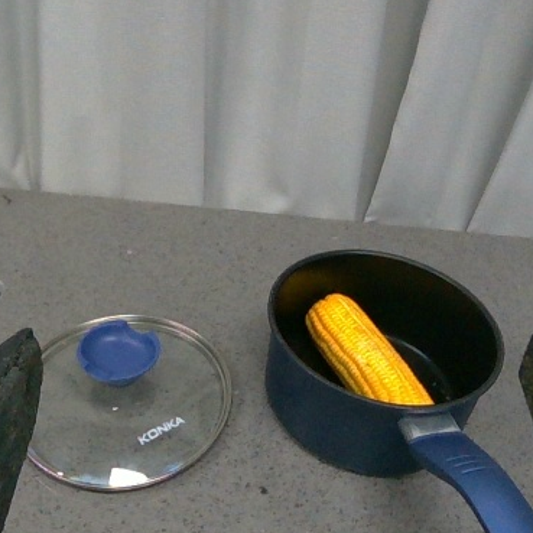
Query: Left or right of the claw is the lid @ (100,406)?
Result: left
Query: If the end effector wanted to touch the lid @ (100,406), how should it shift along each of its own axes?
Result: 10.6cm left, 26.6cm down and 24.8cm forward
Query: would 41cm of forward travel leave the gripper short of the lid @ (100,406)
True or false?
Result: false
